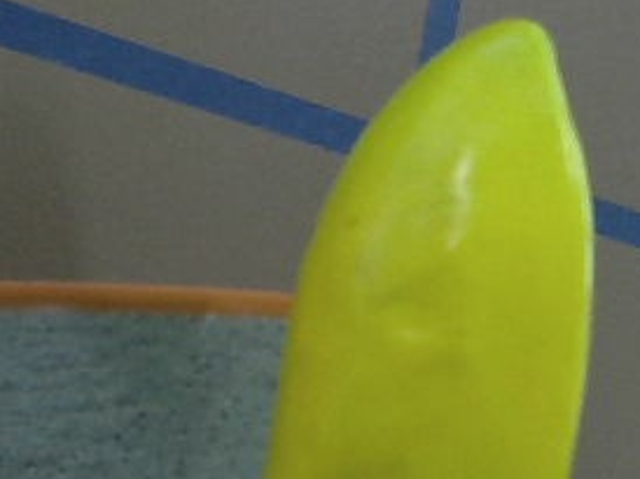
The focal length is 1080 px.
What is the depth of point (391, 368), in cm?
13.0
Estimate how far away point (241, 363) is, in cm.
18.8
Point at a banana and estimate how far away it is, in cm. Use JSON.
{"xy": [433, 377], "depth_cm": 12.9}
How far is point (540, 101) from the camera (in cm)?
14.2
